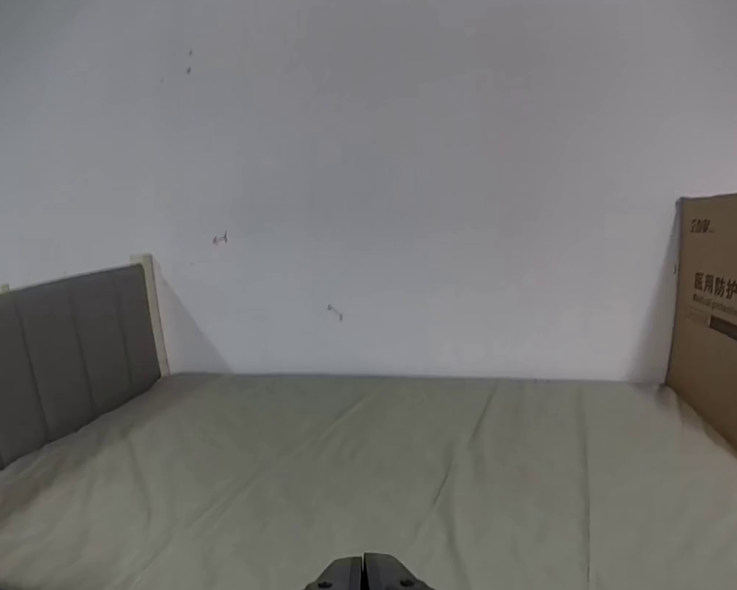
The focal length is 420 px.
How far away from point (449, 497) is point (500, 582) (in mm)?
170

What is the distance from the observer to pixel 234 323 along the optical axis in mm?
1175

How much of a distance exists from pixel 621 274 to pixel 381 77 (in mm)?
784

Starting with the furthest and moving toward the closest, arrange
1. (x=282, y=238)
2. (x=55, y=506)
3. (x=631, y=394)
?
(x=282, y=238)
(x=631, y=394)
(x=55, y=506)

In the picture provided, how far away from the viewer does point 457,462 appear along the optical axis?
611 mm

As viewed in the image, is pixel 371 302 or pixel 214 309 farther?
pixel 214 309

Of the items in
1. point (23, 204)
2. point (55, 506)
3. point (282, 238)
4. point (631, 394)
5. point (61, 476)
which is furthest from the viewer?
point (23, 204)

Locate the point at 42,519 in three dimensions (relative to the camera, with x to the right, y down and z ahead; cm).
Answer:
(-51.7, 31.7, 44.8)

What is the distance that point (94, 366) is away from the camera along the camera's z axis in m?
0.914

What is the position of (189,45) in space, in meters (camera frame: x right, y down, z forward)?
(-0.537, -0.795, 1.087)

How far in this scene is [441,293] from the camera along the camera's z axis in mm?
1048

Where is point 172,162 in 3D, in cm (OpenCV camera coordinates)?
(-58.2, -42.2, 114.8)

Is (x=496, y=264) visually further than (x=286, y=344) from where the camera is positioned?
No

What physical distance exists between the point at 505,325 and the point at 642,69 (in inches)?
31.47

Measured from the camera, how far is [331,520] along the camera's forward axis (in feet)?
1.581

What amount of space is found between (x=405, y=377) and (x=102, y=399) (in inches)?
31.83

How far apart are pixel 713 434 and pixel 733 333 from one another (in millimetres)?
211

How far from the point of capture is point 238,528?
464 mm

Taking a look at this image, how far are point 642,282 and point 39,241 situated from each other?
201.1cm

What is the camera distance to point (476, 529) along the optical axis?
444 millimetres

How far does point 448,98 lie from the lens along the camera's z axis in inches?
38.53

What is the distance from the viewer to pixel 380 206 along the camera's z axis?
104.9 centimetres

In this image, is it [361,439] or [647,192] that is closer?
[361,439]
